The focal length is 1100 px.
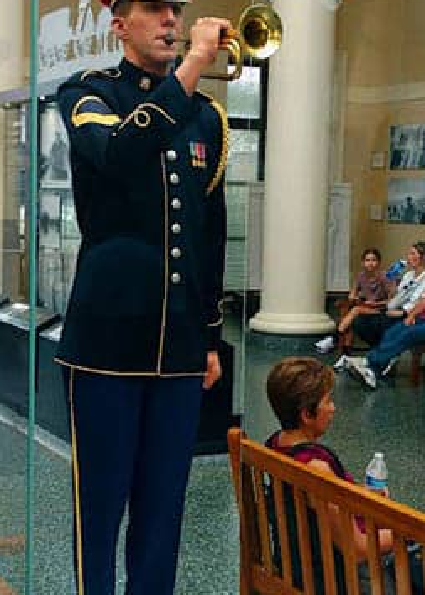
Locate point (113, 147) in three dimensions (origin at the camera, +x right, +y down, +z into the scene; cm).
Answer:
(-19, -28, 208)

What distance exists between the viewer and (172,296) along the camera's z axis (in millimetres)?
2261

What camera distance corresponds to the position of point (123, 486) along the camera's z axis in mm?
2298

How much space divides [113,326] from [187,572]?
1.51 m

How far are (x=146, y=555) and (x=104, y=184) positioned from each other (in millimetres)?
820

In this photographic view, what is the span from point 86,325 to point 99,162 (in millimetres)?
333

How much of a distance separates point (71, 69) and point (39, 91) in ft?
0.67

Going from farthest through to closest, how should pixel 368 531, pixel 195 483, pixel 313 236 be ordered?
pixel 195 483
pixel 313 236
pixel 368 531

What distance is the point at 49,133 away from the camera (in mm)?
2067

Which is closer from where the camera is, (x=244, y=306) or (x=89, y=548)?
(x=89, y=548)

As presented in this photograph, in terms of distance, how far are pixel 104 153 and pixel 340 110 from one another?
101cm

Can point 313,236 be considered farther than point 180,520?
Yes

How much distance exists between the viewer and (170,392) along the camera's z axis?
232 cm

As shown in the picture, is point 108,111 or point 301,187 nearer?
point 108,111

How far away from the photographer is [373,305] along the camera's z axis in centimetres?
278

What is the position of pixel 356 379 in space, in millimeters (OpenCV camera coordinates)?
(399, 225, 3051)

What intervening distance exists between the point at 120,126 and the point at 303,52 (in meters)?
0.89

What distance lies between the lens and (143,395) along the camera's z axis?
230cm

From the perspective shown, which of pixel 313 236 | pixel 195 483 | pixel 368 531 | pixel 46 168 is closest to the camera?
pixel 46 168

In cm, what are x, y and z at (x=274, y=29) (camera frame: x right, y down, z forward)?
(16, -67, 275)

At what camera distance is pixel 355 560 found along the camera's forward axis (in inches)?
101

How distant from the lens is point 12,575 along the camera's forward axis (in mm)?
2076

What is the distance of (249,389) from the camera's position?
3193mm
